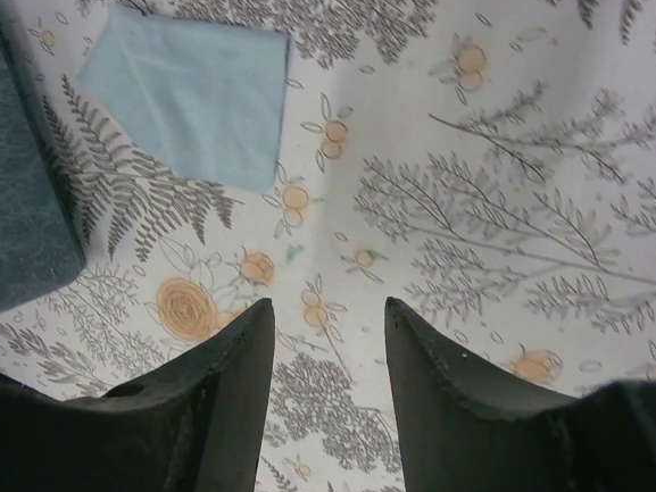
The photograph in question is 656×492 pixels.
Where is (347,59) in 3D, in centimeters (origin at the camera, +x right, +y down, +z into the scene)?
(0.8, -7.8, 18.6)

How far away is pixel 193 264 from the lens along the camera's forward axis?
0.796 feet

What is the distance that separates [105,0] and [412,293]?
203 mm

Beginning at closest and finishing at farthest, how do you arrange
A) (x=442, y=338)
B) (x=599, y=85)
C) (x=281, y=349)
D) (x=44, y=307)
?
(x=442, y=338), (x=599, y=85), (x=281, y=349), (x=44, y=307)

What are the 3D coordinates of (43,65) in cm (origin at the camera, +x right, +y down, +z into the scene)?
(-15.2, -9.7, 23.8)

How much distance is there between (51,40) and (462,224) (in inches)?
8.95

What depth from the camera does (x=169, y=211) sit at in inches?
9.38

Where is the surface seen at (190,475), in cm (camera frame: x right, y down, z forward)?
(-2.0, 3.3, 6.4)

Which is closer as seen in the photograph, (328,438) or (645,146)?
(645,146)

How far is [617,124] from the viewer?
16.1 centimetres

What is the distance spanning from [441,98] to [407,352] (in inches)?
4.52

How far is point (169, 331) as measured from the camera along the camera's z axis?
0.263m

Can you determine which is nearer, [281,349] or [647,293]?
[647,293]

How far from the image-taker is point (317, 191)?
20.7cm

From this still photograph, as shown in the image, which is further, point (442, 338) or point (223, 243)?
point (223, 243)

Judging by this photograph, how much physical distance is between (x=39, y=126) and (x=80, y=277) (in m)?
0.091

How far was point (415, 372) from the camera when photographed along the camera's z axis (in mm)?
95

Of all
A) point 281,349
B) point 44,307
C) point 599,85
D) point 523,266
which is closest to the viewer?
point 599,85

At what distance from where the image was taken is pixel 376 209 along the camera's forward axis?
0.656ft

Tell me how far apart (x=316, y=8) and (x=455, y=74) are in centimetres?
6.3

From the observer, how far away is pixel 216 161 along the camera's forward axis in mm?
219

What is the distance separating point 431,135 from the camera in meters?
0.184

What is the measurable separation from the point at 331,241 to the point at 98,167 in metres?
0.139
